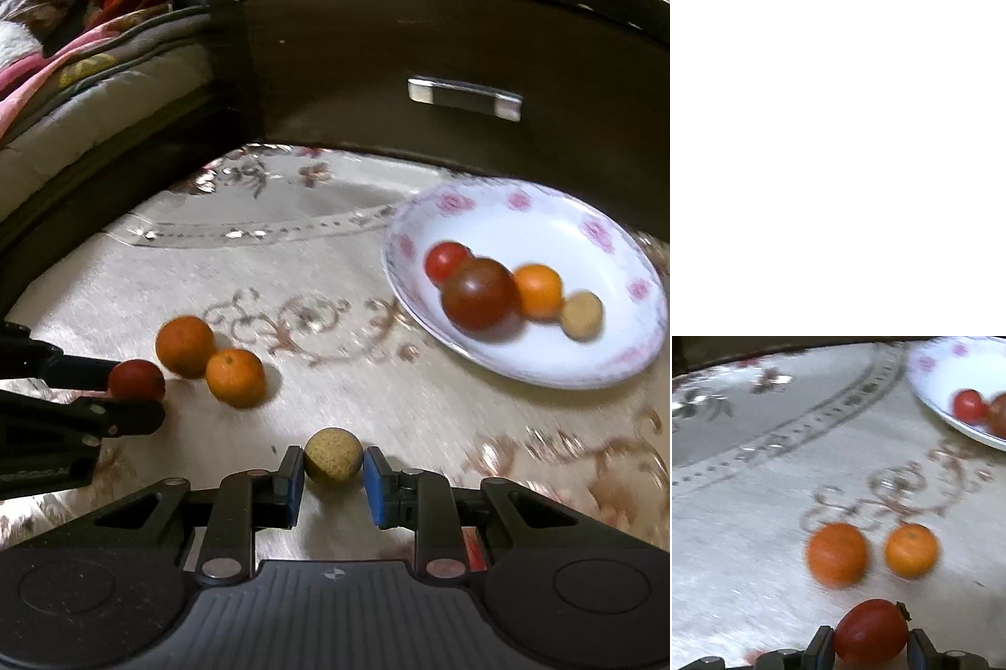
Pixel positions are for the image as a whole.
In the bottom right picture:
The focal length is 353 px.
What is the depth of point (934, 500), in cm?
22.7
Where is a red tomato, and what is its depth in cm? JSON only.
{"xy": [870, 632], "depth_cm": 14.0}
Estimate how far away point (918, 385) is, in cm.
25.5
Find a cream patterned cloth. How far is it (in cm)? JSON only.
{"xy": [703, 528], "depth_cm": 20.9}
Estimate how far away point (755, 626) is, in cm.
17.8
